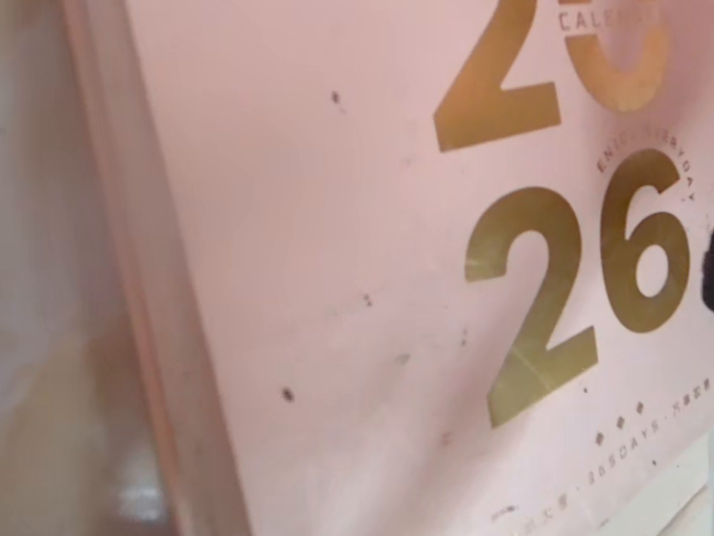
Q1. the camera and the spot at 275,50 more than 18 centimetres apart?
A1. no

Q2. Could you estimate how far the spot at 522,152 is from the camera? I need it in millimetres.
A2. 108 millimetres

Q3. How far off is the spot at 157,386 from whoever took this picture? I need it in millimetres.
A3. 101 millimetres

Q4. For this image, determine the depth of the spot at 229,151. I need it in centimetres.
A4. 8.4 centimetres

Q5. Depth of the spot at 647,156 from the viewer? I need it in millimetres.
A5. 127 millimetres

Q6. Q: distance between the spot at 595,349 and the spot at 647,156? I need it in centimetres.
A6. 4.0 centimetres

